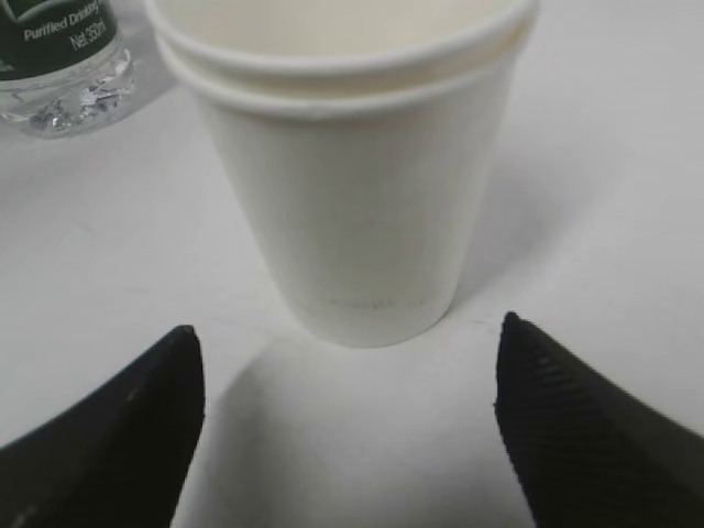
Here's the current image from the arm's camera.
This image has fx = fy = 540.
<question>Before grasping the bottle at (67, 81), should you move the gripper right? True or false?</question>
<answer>false</answer>
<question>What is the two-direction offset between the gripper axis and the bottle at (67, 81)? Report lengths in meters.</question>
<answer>left: 0.109 meters, then up: 0.043 meters</answer>
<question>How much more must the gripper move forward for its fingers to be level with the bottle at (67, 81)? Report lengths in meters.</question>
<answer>approximately 0.126 meters</answer>
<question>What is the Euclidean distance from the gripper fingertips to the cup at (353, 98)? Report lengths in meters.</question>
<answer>approximately 0.061 meters</answer>
